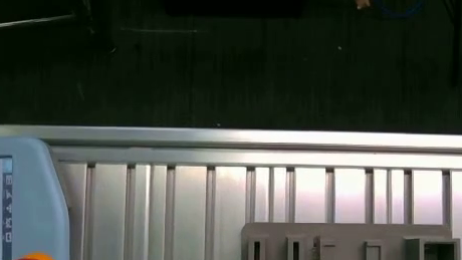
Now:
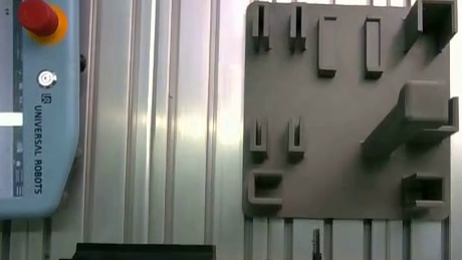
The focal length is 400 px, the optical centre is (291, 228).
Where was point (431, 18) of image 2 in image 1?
[433, 246]
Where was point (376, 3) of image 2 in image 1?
[376, 221]
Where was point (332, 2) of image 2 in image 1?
[331, 221]
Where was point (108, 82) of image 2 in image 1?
out of view
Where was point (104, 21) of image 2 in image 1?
[96, 242]
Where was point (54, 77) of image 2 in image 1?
out of view
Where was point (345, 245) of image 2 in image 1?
out of view
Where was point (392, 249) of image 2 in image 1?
out of view
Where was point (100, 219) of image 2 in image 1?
out of view
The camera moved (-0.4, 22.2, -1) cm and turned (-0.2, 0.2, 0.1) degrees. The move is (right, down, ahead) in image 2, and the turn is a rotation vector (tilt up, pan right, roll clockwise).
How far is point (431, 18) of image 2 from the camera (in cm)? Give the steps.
In image 1: (433, 246)
Lens distortion: small
With the camera's turn undone = (433, 246) rotated by (0.2, -0.2, -0.1) degrees = (431, 244)
Parallax in y = 244 − 18 = 226 px
Pixels from centre = 244 − 228 = 16 px
Depth = (focal length × move down − pixels from centre × move ahead) / parallax = (400 × 22.2 − 16 × (-1)) / 226 = (8880 − (-16)) / 226 = 8896 / 226 = 39.4 cm
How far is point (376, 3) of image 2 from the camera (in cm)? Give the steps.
In image 1: (376, 221)
Lens distortion: small
With the camera's turn undone = (376, 221) rotated by (0.2, -0.2, -0.1) degrees = (375, 219)
Parallax in y = 219 − 3 = 216 px
Pixels from centre = 219 − 228 = -9 px
Depth = (focal length × move down − pixels from centre × move ahead) / parallax = (400 × 22.2 − (-9) × (-1)) / 216 = (8880 − 9) / 216 = 8871 / 216 = 41.1 cm
